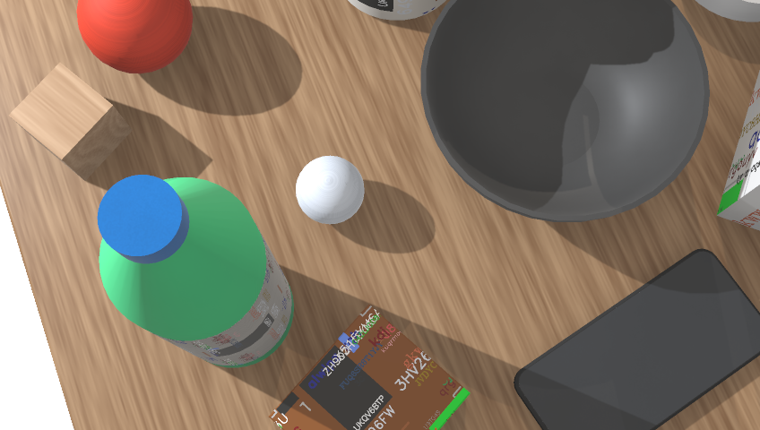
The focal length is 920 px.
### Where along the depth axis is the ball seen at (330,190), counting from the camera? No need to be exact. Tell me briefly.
About 52 cm.

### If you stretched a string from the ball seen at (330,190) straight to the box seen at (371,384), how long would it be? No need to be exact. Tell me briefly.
My estimate is 11 cm.

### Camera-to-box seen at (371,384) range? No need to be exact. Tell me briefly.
Close to 50 cm.

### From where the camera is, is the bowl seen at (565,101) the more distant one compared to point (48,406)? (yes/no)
no

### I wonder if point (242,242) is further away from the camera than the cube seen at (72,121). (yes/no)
no

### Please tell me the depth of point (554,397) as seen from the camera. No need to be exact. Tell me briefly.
Approximately 52 cm.

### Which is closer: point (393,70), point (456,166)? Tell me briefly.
Point (456,166) is the nearer one.

